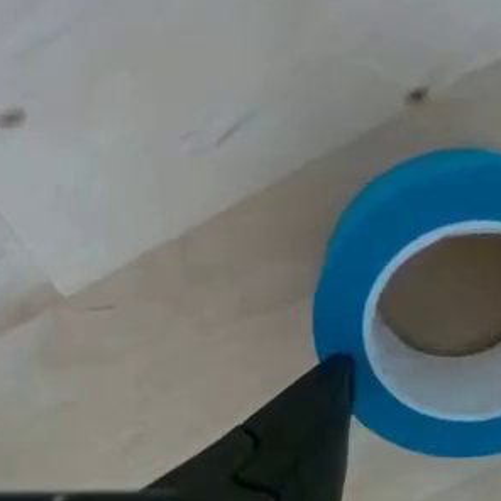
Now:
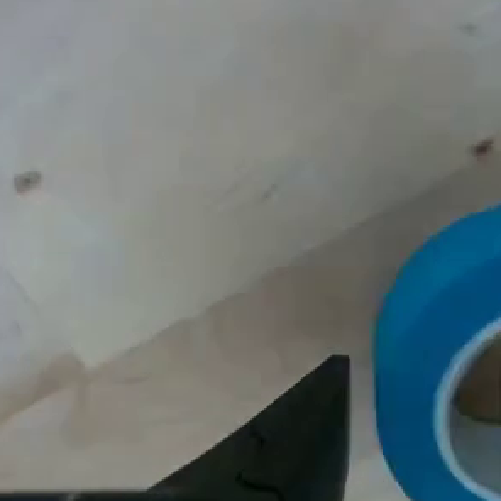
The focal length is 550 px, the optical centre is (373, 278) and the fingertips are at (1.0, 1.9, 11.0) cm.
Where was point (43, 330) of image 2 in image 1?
[22, 259]
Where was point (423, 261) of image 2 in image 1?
[362, 195]
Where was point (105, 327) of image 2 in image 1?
[80, 256]
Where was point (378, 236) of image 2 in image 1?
[328, 174]
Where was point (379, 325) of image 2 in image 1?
[323, 253]
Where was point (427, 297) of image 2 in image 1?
[360, 220]
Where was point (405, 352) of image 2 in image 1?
[338, 271]
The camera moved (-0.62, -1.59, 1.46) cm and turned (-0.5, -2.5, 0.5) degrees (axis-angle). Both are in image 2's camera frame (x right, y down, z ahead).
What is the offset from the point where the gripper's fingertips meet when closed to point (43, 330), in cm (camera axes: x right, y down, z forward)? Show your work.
In image 1: (22, 259)
Lens distortion: small
Corrected for the turn = (22, 259) rotated by (0.5, 2.5, -0.5) degrees = (55, 258)
Disparity in y = 258 - 330 = -72 px
Pixels from centre = 258 - 278 = -20 px
Depth = (focal length * move down - pixels from centre * move ahead) / disparity = (550 * (-1.59) - (-20) * 1.46) / (-72) = (-874.5 - (-29.2)) / (-72) = -845.3 / (-72) = 11.7 cm
Right of the camera = (x - centre x) * depth / focal length = (43 - 373) * 11.7 / 550 = -7.0 cm
Down from the camera = (y - centre y) * depth / focal length = (330 - 278) * 11.7 / 550 = 1.1 cm
From the fingertips = (right, down, depth) - fingertips = (-7.0, 1.1, 11.7) - (1.0, 1.9, 11.0) = (-8.0, -0.8, 0.7) cm
Between the fingers? no
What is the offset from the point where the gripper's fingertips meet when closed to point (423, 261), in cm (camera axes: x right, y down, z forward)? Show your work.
In image 1: (362, 195)
Lens distortion: small
Corrected for the turn = (362, 195) rotated by (0.5, 2.5, -0.5) degrees = (385, 190)
Disparity in y = 190 - 261 = -71 px
Pixels from centre = 190 - 278 = -88 px
Depth = (focal length * move down - pixels from centre * move ahead) / disparity = (550 * (-1.59) - (-88) * 1.46) / (-71) = (-874.5 - (-128.48)) / (-71) = -746.02 / (-71) = 10.5 cm
Right of the camera = (x - centre x) * depth / focal length = (423 - 373) * 10.5 / 550 = 1.0 cm
Down from the camera = (y - centre y) * depth / focal length = (261 - 278) * 10.5 / 550 = -0.3 cm
From the fingertips = (right, down, depth) - fingertips = (1.0, -0.3, 10.5) - (1.0, 1.9, 11.0) = (0.0, -2.2, -0.5) cm
Between the fingers? no
